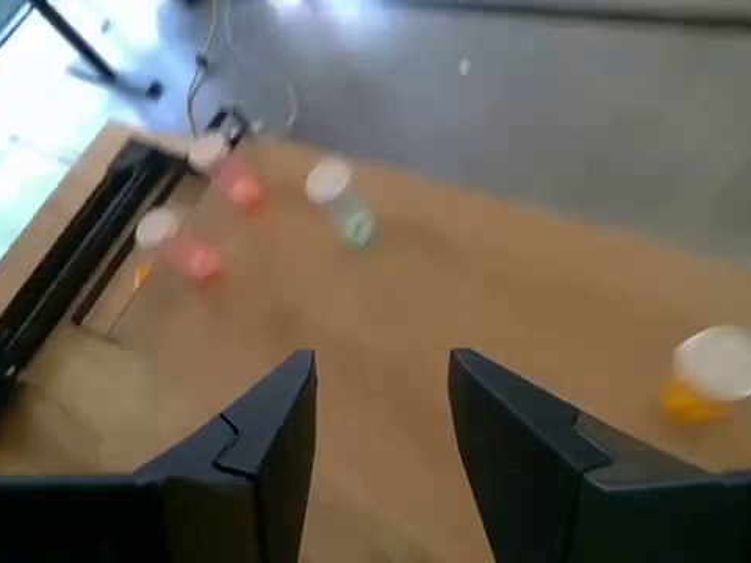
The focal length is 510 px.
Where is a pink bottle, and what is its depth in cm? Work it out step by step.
Pixel: (224, 164)
Edges: (196, 139), (260, 204)
Apparent span = √((260 - 196)² + (204 - 139)²) = 91 px
Physical span ≈ 6.6 cm
Distance = focal length × physical span / apparent span = 510 × 6.6 / 91 = 37.0 cm
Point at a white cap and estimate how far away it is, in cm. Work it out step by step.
Pixel: (725, 358)
Edges: (717, 328), (735, 399)
Apparent span = √((735 - 717)² + (399 - 328)²) = 73 px
Physical span ≈ 2.6 cm
Distance = focal length × physical span / apparent span = 510 × 2.6 / 73 = 18.2 cm
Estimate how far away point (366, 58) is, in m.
1.950
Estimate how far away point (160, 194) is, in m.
0.654
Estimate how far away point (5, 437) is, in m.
0.569
